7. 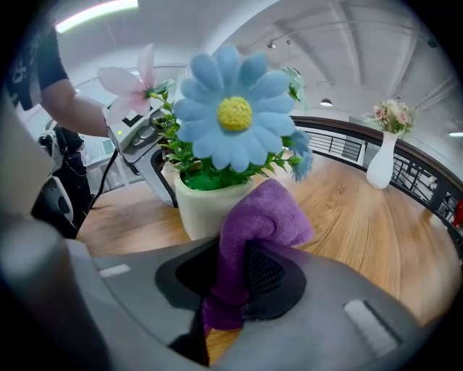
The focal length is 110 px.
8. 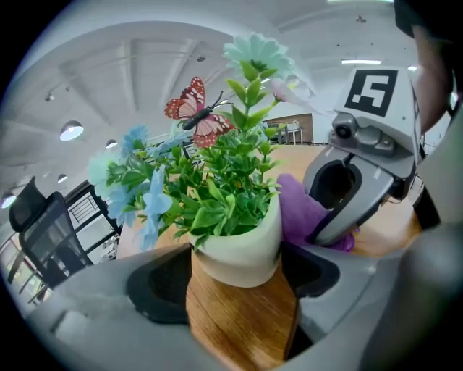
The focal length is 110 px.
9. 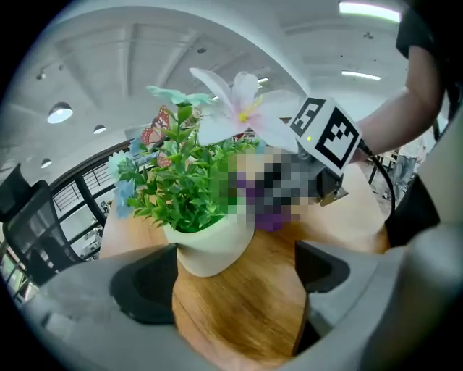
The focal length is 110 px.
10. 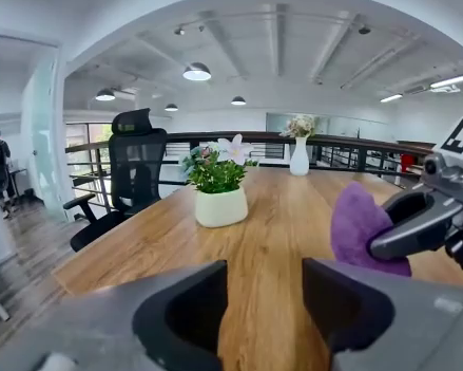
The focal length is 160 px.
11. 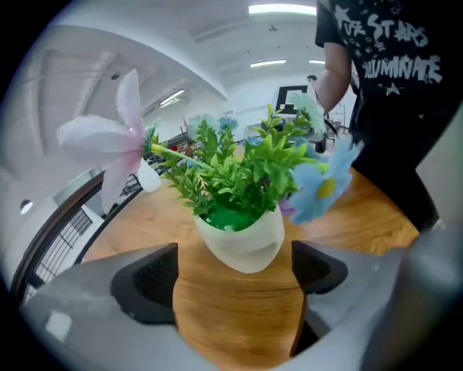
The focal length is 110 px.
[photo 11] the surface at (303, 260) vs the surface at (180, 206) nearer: surface at (303, 260)
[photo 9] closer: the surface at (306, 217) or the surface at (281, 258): surface at (281, 258)
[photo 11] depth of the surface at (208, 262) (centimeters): 15.2
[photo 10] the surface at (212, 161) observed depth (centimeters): 33.0
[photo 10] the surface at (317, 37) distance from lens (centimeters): 267.1
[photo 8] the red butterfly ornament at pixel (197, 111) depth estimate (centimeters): 6.6
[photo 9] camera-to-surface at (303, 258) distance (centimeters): 7.9
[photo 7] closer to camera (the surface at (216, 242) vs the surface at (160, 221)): surface at (216, 242)
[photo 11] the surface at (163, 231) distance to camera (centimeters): 23.2
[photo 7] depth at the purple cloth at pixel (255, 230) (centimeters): 8.9
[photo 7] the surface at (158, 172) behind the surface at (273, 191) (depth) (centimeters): 4.5
